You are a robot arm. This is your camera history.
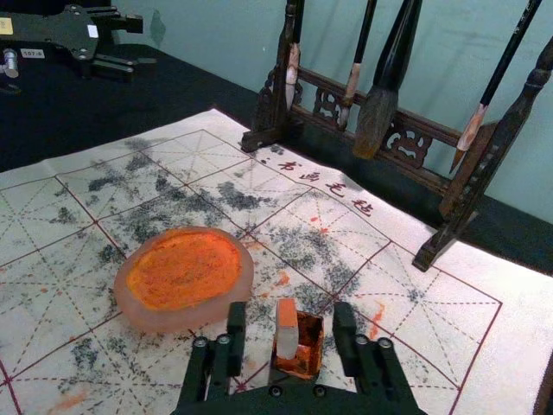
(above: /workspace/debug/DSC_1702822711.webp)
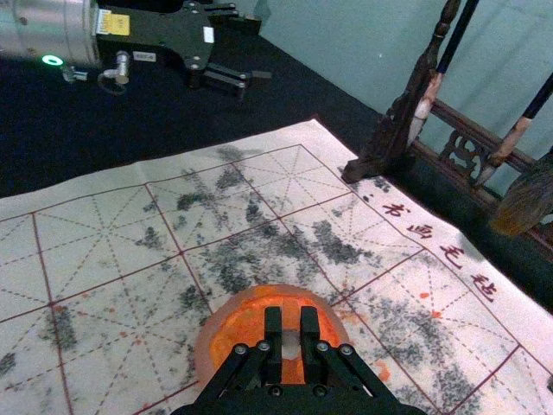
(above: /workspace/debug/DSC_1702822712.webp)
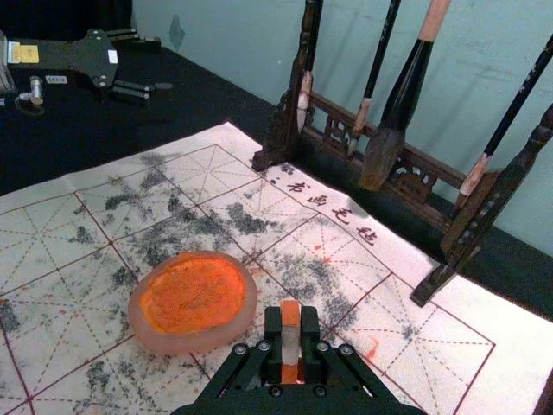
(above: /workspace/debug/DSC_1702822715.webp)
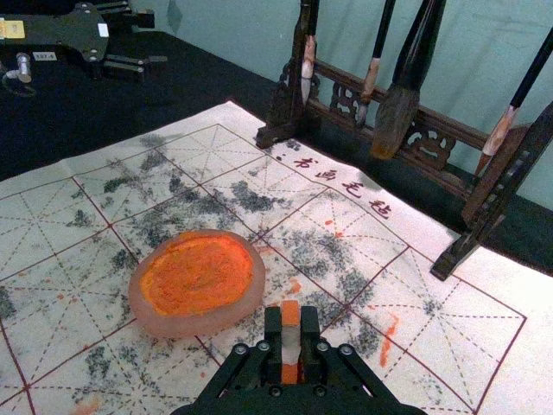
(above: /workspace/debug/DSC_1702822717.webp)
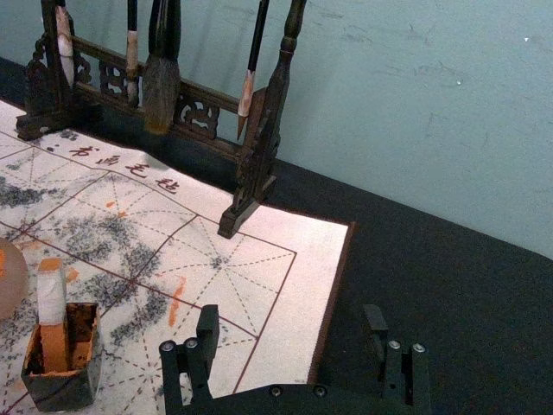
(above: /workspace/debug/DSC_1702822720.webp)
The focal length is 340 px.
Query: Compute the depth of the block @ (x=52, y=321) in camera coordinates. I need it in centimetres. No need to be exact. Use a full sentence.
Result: The distance between the lens and the block @ (x=52, y=321) is 16 centimetres.
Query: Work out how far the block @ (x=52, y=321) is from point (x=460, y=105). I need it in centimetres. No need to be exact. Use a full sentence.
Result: The distance from the block @ (x=52, y=321) to point (x=460, y=105) is 39 centimetres.
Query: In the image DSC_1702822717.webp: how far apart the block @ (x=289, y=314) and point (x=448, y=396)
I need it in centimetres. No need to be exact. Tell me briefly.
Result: Straight-line distance, the block @ (x=289, y=314) to point (x=448, y=396): 14 centimetres.
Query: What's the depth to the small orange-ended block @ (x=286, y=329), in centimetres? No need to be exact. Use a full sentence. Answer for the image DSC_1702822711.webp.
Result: From the lens, the small orange-ended block @ (x=286, y=329) is about 15 centimetres away.
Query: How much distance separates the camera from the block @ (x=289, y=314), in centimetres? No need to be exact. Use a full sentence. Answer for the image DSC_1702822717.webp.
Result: From where the picture was taken, the block @ (x=289, y=314) is about 16 centimetres away.
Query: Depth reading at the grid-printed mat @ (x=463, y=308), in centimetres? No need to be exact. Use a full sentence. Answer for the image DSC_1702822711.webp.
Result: The z-distance from the camera to the grid-printed mat @ (x=463, y=308) is 27 centimetres.
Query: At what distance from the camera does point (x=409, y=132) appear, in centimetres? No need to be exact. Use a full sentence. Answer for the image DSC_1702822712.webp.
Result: From the lens, point (x=409, y=132) is about 34 centimetres away.
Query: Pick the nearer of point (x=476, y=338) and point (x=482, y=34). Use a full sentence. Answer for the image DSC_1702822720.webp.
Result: Of point (x=476, y=338) and point (x=482, y=34), the one in front from the camera's view is point (x=476, y=338).
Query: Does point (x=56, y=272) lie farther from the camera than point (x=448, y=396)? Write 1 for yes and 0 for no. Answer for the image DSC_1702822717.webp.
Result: 1
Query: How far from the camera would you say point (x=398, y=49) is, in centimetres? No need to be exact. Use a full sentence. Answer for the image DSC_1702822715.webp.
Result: Point (x=398, y=49) lies at roughly 42 centimetres from the camera.
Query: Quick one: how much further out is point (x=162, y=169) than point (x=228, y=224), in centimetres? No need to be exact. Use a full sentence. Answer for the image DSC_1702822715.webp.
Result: With point (x=228, y=224) set to zero depth, point (x=162, y=169) sits at 6 centimetres.
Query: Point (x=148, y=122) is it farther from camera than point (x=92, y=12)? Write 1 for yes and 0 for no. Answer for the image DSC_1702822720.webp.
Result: 0
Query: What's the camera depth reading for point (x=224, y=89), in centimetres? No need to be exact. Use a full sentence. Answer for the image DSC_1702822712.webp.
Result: Seen from the camera, point (x=224, y=89) lies at a depth of 30 centimetres.
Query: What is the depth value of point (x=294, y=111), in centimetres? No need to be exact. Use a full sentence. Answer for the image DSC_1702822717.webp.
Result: From the lens, point (x=294, y=111) is about 42 centimetres away.
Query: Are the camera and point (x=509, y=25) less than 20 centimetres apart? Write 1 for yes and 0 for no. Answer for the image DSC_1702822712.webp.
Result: 0
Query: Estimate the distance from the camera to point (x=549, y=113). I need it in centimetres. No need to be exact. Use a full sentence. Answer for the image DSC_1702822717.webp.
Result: Along the camera's viewing axis, point (x=549, y=113) is 22 centimetres out.
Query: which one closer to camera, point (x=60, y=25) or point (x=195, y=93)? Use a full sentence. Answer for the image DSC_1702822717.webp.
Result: Of point (x=60, y=25) and point (x=195, y=93), the shallower in depth is point (x=60, y=25).
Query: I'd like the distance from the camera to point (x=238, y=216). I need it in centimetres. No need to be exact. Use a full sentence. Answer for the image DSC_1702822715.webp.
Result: The distance from the camera to point (x=238, y=216) is 38 centimetres.
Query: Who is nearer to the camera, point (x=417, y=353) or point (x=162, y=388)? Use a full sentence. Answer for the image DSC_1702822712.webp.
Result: Between point (x=417, y=353) and point (x=162, y=388), the one closer to the camera is point (x=162, y=388).
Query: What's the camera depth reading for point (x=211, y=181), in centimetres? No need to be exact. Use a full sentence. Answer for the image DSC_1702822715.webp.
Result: The depth of point (x=211, y=181) is 42 centimetres.
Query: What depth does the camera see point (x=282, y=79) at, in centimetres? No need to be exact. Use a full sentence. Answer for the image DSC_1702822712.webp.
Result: The scene depth at point (x=282, y=79) is 57 centimetres.
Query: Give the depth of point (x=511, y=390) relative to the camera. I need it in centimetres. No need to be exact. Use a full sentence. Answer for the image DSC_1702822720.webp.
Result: Judging by eye, point (x=511, y=390) is 25 centimetres from the camera.
